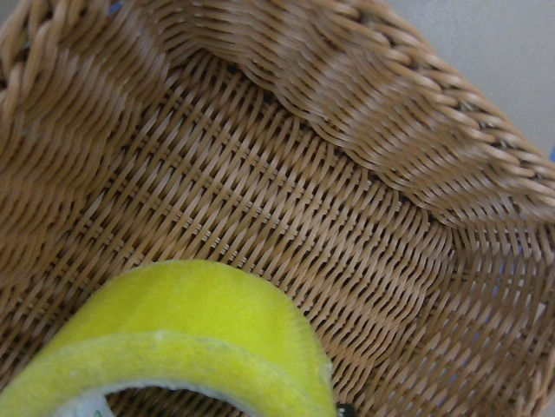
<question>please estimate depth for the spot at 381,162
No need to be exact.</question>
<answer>19 cm</answer>
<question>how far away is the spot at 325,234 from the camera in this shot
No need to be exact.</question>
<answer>20 cm</answer>
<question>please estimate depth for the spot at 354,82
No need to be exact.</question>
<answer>16 cm</answer>
